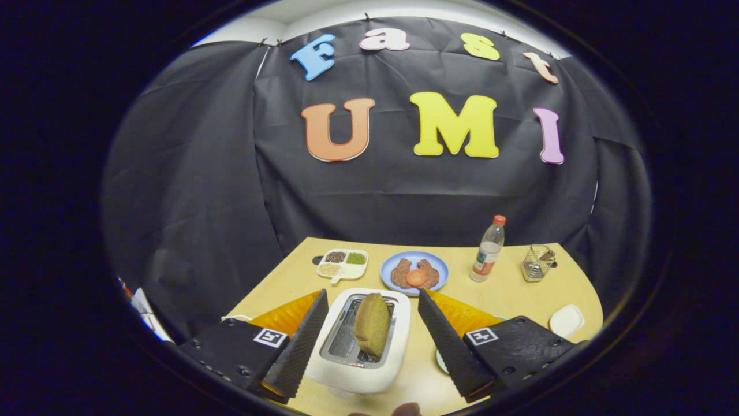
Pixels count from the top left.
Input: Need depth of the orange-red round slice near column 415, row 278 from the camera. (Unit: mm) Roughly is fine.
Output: 486 mm.
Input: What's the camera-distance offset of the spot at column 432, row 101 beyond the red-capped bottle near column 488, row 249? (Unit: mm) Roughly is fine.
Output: 180 mm.
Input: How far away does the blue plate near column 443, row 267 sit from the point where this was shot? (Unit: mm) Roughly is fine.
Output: 530 mm.
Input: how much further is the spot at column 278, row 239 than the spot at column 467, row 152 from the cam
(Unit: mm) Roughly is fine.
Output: 243 mm.
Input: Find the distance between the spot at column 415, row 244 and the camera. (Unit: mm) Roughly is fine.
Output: 832 mm.
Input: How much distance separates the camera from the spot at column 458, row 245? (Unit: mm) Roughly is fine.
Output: 798 mm.
